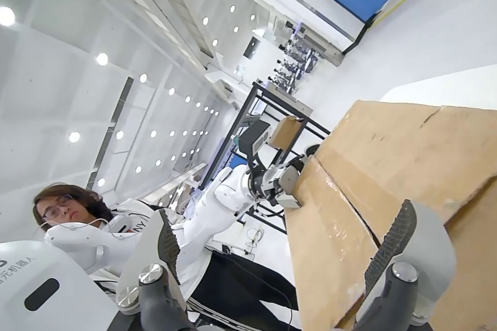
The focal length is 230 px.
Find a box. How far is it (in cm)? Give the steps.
Location: (289, 127)
Edges: (275, 148), (295, 116)
Apparent size = √((295 - 275)² + (148 - 116)²) = 38 px
True size ≈ 25.2 cm
Distance from the camera = focal length · true size / apparent size = 230 · 25.2 / 38 = 152.5 cm
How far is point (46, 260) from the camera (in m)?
0.384
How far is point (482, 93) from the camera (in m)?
0.340
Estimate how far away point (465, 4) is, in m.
1.505
